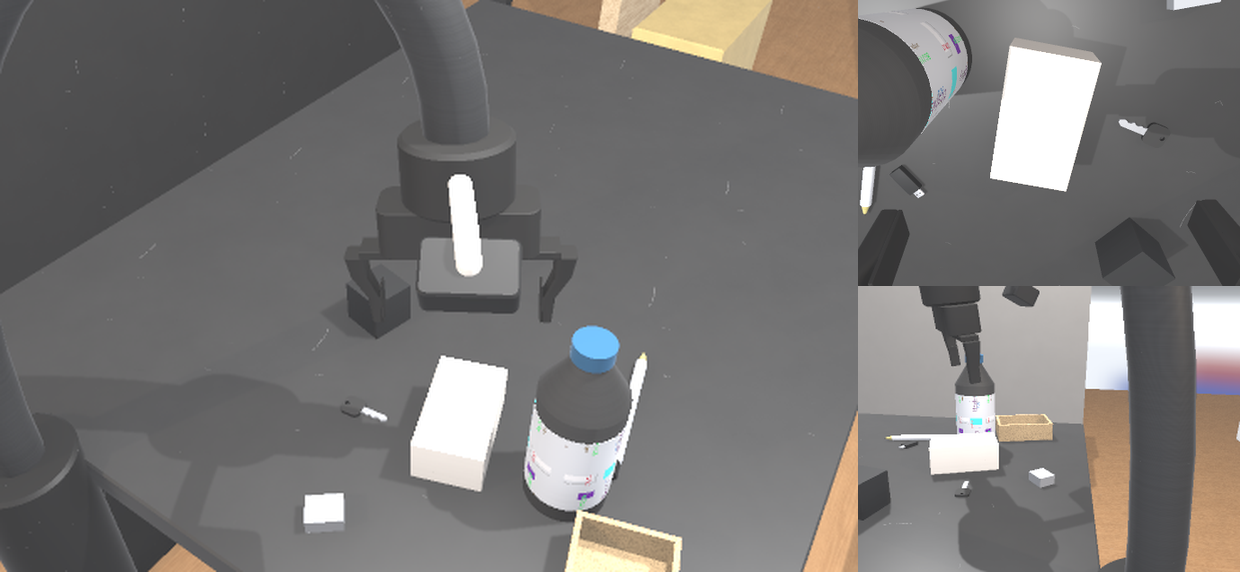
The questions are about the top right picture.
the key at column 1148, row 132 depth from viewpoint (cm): 26
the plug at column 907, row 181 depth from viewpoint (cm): 27
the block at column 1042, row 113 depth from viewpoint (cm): 21
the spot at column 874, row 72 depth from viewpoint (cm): 11
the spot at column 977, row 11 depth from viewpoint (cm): 22
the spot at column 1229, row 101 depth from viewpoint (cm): 25
